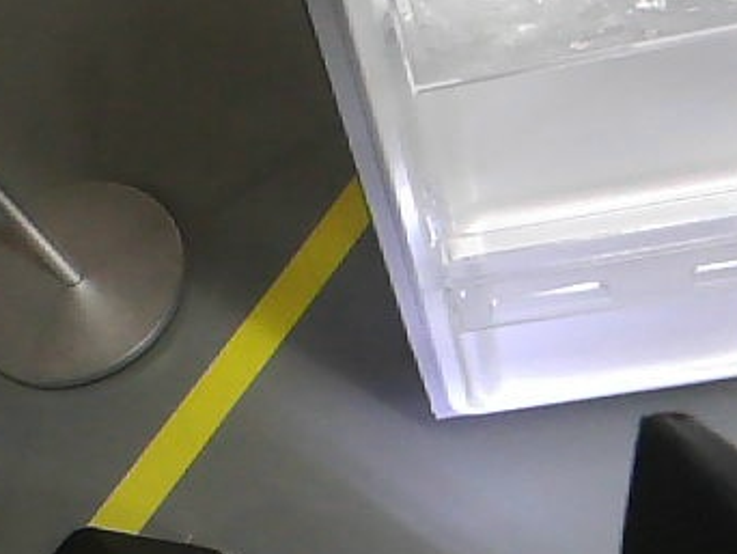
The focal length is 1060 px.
Work out whether pixel (x=121, y=14) or pixel (x=367, y=248) is the more distant one. Answer in JSON.
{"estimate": "pixel (x=121, y=14)"}

Please determine how far apart pixel (x=479, y=462) and pixel (x=367, y=248) are. Report lengths in m. Answer in JSON.
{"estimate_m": 0.3}

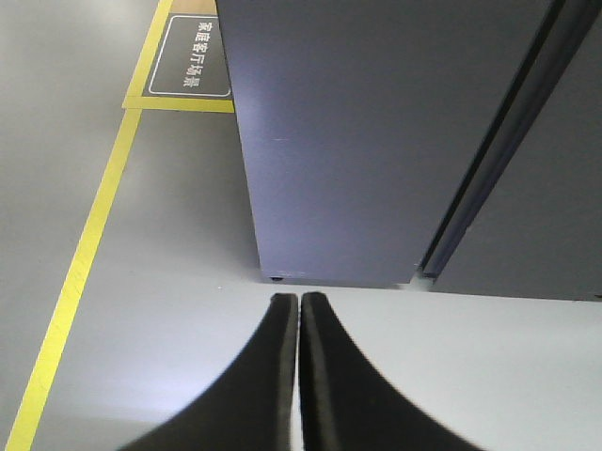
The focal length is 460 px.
Work out whether pixel (x=87, y=162) or pixel (x=451, y=245) is the more distant one. Answer in JSON.
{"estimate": "pixel (x=87, y=162)"}

Please determine how far apart pixel (x=39, y=209) and pixel (x=368, y=85) are. Report lengths in m. Answer in JSON.
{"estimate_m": 1.0}

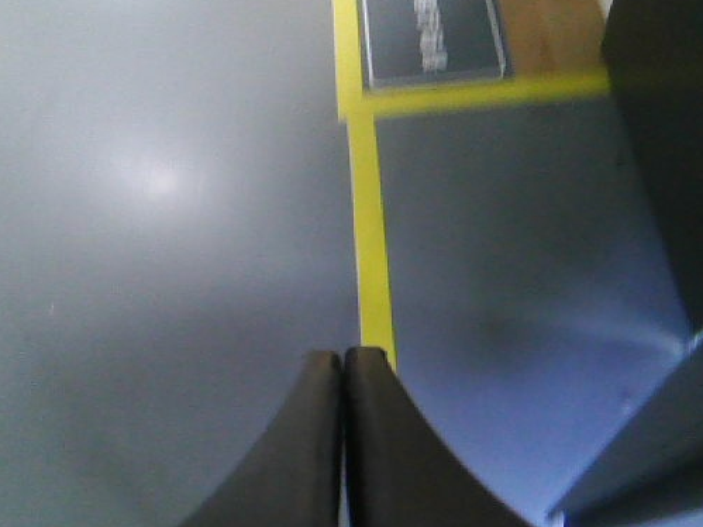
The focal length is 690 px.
Work out whether pixel (x=564, y=9) or pixel (x=388, y=226) is the more distant one. Answer in JSON.
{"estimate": "pixel (x=564, y=9)"}

Please determine how far apart pixel (x=28, y=28) and pixel (x=219, y=135) are. Report lengths in m. Answer in JSON.
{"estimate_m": 0.6}

